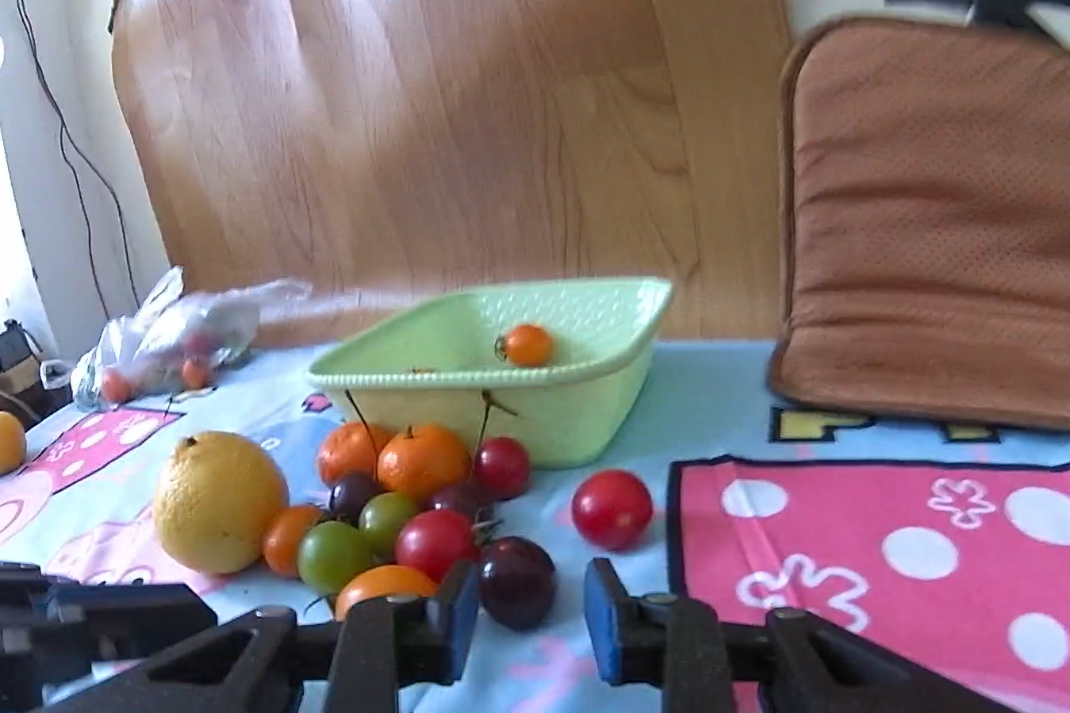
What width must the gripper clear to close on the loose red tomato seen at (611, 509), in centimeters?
2.4 cm
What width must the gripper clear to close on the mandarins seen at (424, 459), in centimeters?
3.1 cm
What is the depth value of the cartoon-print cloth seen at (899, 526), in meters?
0.150 m
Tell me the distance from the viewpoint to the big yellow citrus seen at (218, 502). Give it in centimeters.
17.7 cm
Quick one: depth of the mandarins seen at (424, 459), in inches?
7.6 in
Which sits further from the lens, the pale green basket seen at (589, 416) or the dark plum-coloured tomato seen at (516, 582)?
the pale green basket
